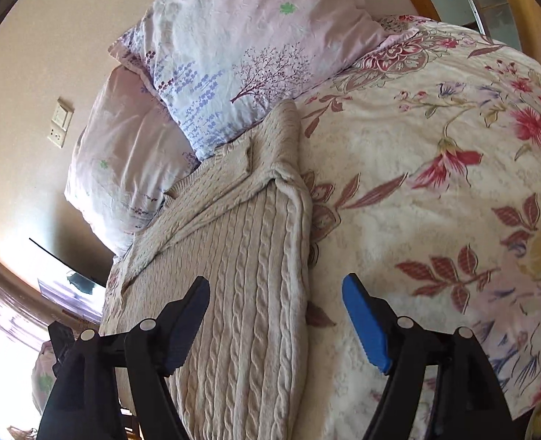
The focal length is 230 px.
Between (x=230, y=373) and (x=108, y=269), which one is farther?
(x=108, y=269)

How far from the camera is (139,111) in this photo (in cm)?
38.4

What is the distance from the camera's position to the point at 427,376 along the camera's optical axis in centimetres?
6.6

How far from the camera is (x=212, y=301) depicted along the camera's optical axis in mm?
191

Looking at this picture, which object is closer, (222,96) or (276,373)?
(276,373)

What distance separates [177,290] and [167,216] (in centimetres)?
21.0

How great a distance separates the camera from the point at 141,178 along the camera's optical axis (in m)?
0.455

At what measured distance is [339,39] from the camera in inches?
9.19

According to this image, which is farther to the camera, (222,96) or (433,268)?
(222,96)

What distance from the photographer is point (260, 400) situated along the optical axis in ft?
0.363

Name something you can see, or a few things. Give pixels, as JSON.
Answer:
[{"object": "wall socket", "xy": [60, 122]}]

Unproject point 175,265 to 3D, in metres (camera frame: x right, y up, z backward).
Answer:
(-0.133, -0.063, -0.293)

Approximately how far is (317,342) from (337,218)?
8.3cm

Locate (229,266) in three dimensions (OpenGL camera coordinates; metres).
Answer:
(-0.038, -0.042, -0.201)

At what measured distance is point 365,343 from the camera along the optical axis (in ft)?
0.241

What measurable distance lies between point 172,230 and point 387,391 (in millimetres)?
349

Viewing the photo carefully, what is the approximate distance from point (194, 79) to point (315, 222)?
333mm

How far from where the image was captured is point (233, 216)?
0.248 metres
